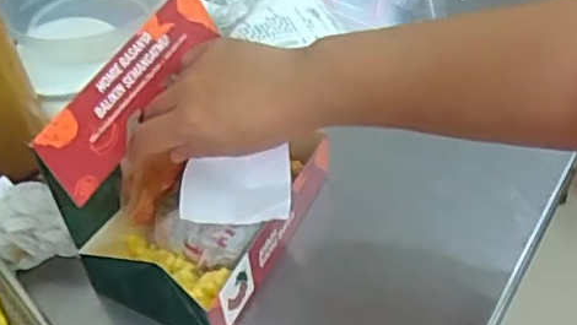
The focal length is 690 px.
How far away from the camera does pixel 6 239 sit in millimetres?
497

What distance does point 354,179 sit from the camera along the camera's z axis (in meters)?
0.577

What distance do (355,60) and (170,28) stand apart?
145 millimetres

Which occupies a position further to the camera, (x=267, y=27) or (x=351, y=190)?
(x=351, y=190)

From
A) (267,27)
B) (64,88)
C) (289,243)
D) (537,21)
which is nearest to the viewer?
(537,21)

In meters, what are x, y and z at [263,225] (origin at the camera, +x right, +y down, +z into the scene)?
(-0.018, 0.044, 0.482)

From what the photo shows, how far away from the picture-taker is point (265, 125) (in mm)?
415

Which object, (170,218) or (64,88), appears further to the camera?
(64,88)

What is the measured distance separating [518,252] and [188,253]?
24.5cm

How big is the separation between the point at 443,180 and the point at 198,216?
22.0 cm

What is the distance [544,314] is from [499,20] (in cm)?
117.6

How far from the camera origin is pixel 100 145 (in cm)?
42.6

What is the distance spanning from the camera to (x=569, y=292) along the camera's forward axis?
4.636 feet

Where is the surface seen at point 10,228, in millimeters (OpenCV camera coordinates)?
(-203, 48, 497)

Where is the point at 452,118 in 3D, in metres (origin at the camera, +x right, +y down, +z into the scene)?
(0.096, -0.026, 0.405)

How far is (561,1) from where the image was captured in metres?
0.385

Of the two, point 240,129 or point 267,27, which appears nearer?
point 240,129

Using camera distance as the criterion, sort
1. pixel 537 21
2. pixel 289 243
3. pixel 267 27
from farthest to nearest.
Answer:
pixel 289 243 → pixel 267 27 → pixel 537 21

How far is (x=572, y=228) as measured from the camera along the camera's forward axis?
1.388 meters

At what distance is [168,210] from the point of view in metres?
0.496

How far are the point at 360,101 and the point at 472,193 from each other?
204 millimetres

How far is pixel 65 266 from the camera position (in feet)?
1.725

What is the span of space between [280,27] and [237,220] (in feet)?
0.451
